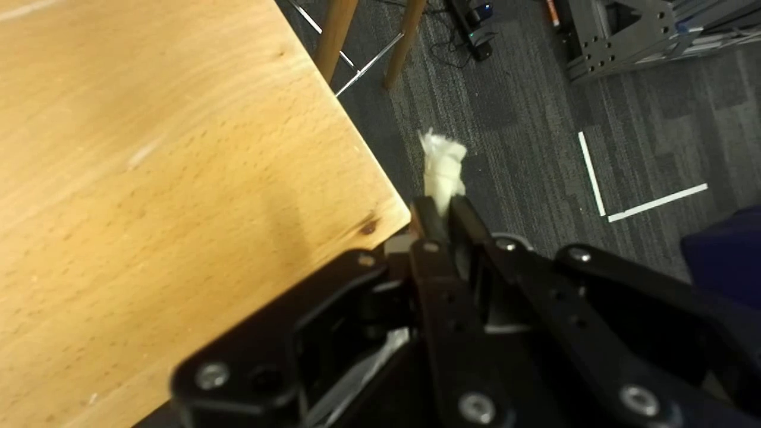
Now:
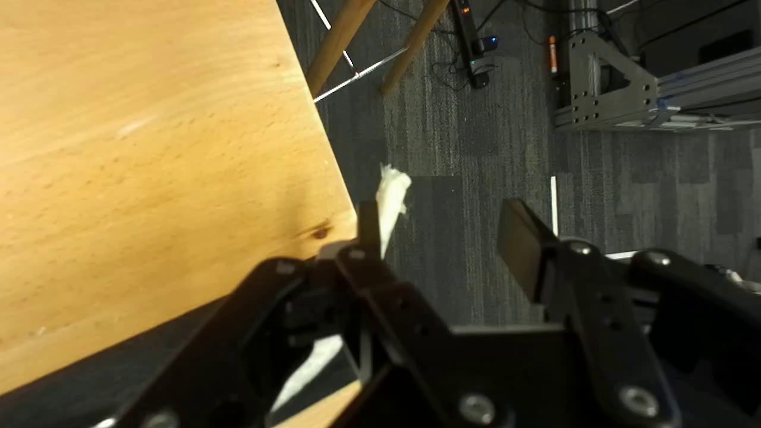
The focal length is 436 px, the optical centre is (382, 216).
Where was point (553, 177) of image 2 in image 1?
[580, 133]
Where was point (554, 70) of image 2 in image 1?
[556, 23]
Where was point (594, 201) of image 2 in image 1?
[629, 148]
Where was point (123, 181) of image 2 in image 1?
[145, 214]
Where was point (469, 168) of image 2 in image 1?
[491, 143]
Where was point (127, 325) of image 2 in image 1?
hidden
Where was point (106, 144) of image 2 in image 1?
[118, 179]
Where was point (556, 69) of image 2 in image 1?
[558, 21]
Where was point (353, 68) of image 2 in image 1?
[353, 66]
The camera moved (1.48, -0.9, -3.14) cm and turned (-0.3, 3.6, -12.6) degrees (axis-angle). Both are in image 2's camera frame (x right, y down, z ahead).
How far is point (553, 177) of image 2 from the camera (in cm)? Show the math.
Match in image 1: (580, 133)
Lens distortion: small
With the camera's turn undone = (580, 133) rotated by (0.3, -3.6, 12.6) degrees = (561, 174)
Parallax in x = 561 − 553 = 8 px, too small to triangulate
Depth by eye ≈ 145.4 cm
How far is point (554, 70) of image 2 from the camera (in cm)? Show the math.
Match in image 1: (556, 23)
Lens distortion: small
With the camera's turn undone = (556, 23) rotated by (0.3, -3.6, 12.6) degrees = (562, 64)
Parallax in x = 562 − 554 = 8 px, too small to triangulate
Depth by eye ≈ 144.4 cm
